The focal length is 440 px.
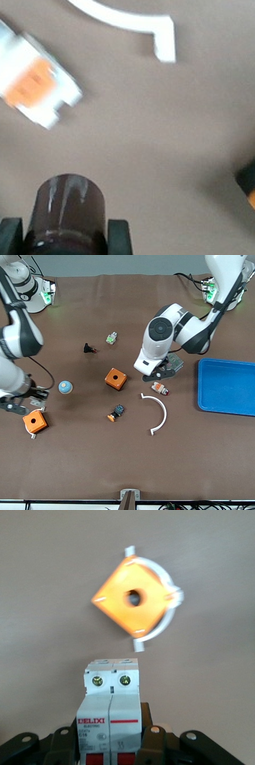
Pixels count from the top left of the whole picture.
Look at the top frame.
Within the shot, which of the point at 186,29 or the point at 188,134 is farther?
the point at 188,134

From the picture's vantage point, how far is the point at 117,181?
0.31 metres

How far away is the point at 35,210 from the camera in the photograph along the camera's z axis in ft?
0.53

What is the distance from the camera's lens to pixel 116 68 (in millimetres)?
288

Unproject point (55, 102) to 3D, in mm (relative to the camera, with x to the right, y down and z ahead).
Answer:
(-45, -16, 269)

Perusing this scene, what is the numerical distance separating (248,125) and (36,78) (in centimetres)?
14.7

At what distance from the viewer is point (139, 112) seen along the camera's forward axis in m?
0.30

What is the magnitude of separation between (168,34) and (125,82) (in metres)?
0.05

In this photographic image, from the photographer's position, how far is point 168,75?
0.29 metres

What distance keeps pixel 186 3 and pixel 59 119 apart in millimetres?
113

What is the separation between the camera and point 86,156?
305 mm

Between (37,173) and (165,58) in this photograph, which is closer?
(165,58)

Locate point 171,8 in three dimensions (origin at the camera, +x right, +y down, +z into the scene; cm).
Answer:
(2.8, -7.6, 27.9)

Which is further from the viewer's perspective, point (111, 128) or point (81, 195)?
point (111, 128)

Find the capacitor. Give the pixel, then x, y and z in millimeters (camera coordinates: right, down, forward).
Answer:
[66, 239], at (-19, 35, 139)

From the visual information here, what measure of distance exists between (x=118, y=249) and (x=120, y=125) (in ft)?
0.54

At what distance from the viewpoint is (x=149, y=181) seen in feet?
1.03

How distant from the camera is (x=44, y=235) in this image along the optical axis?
0.14 m
